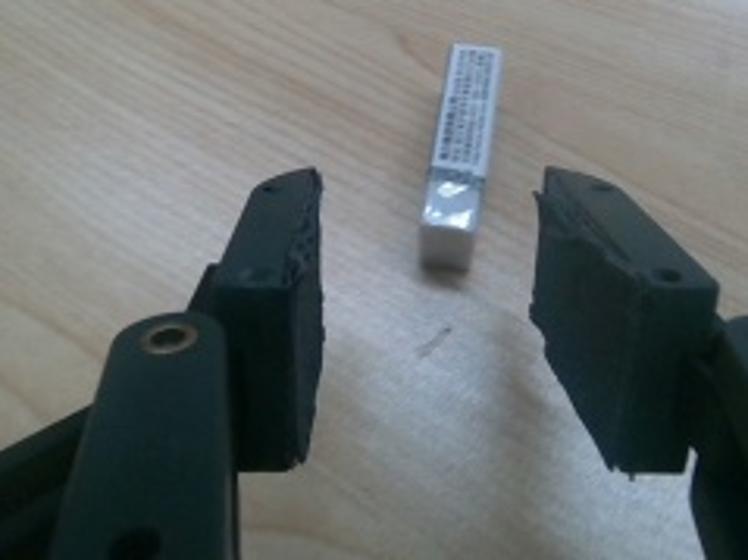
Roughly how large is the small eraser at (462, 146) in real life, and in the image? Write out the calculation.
Actual span ≈ 4.6 cm
Edge pixels: (441, 266), (480, 47)
Span in pixels = √((480 − 441)² + (266 − 47)²) = 222 px
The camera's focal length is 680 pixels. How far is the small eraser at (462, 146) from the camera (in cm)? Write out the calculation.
Depth = focal length × actual span / span in pixels = 680 × 4.6 / 222 = 14.1 cm
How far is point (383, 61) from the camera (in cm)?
16.4
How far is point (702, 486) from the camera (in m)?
0.070
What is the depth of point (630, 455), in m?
0.077
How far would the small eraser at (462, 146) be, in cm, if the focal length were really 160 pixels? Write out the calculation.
Depth = focal length × actual span / span in pixels = 160 × 4.6 / 222 = 3.3 cm
